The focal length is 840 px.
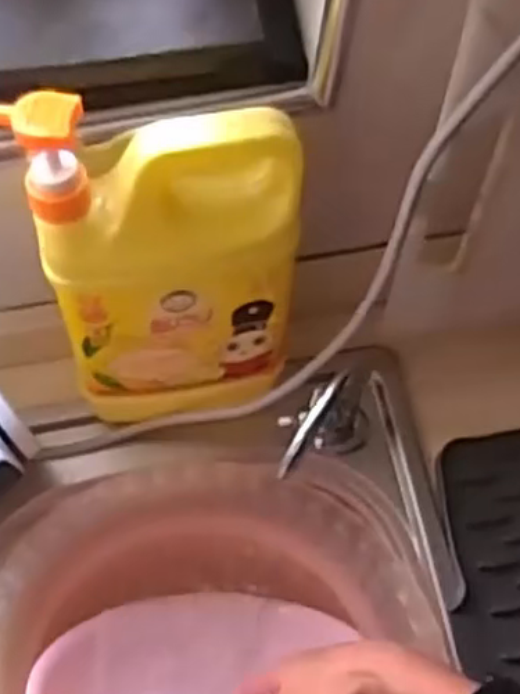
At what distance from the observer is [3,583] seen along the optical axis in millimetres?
551

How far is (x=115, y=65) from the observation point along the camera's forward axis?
0.46 m

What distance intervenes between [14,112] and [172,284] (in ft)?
0.42

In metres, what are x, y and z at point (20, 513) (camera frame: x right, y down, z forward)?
(-0.182, 0.125, 0.615)

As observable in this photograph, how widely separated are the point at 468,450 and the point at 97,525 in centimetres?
27.4

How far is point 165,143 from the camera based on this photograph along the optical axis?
453 mm

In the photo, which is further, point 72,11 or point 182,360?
point 182,360

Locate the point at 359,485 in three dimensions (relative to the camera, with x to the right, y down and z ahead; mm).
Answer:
(76, 107, 648)

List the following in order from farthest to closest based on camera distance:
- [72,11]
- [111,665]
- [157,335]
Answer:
[111,665], [157,335], [72,11]

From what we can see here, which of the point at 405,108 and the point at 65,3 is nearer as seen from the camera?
the point at 65,3

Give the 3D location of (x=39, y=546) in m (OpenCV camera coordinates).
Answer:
(-0.155, 0.140, 0.570)

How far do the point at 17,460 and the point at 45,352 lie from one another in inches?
4.83

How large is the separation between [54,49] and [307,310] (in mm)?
313

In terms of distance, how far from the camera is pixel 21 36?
455 mm

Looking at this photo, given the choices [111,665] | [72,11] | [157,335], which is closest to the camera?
[72,11]

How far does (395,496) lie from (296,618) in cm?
12.0

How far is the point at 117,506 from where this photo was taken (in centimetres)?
59.9

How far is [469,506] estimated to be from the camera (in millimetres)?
615

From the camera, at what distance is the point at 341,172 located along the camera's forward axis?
24.99 inches

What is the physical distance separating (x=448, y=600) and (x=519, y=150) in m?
0.29

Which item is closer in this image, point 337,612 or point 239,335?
point 239,335

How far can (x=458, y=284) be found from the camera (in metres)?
0.60

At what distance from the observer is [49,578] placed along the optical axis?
58.2 centimetres
